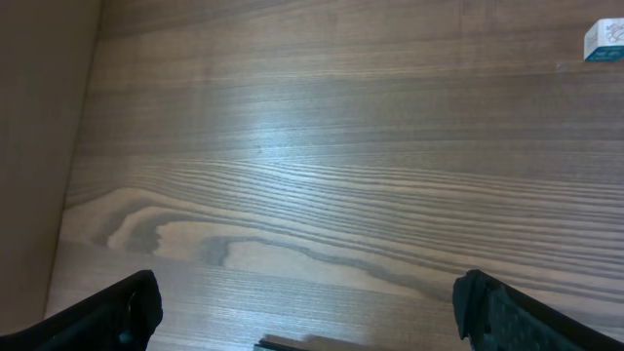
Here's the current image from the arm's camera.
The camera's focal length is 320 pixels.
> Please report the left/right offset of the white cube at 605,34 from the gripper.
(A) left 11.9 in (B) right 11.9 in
B
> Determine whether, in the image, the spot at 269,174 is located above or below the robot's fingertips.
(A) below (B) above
B
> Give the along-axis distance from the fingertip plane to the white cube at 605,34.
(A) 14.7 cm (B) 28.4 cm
B
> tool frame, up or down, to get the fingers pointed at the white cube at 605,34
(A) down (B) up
B
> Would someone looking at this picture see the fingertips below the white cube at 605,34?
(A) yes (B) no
A
